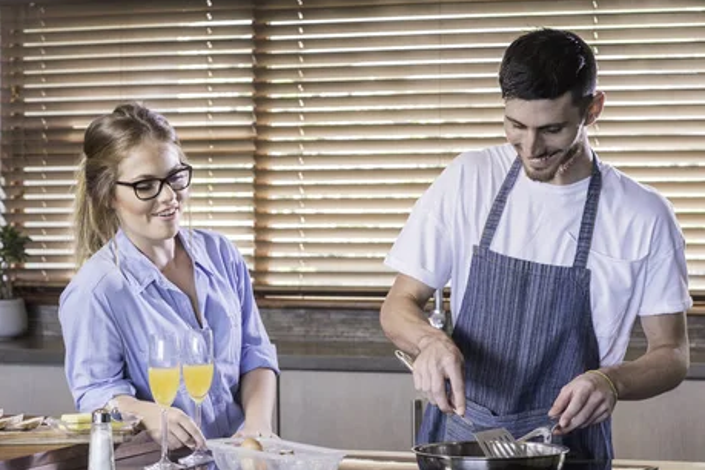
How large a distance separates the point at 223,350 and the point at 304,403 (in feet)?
4.64

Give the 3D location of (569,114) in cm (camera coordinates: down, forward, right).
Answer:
(-23, 273, 41)

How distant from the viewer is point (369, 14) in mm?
5003

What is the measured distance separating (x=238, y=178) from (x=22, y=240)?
2.72ft

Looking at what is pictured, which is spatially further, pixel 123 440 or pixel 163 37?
pixel 163 37

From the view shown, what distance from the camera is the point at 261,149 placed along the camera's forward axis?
202 inches

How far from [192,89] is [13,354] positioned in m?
1.16

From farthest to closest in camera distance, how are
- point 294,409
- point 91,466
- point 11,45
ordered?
point 11,45 → point 294,409 → point 91,466

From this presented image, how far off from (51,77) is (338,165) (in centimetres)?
115

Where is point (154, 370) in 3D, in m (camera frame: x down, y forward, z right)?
(0.23, 2.45, -0.33)

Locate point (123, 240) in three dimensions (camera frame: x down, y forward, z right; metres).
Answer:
(0.01, 3.03, -0.48)

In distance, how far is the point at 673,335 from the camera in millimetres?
2936

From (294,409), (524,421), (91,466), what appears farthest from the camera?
(294,409)

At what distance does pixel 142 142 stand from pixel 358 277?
2115mm

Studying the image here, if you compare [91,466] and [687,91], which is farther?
[687,91]

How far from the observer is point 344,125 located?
504cm

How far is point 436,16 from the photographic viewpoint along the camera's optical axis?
16.2ft

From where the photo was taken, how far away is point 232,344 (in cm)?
312

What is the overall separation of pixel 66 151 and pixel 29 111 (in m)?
0.21

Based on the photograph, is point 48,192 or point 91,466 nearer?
point 91,466

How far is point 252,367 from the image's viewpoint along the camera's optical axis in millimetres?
3180

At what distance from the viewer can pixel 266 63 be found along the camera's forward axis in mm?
5123

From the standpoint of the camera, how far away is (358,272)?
5026 mm
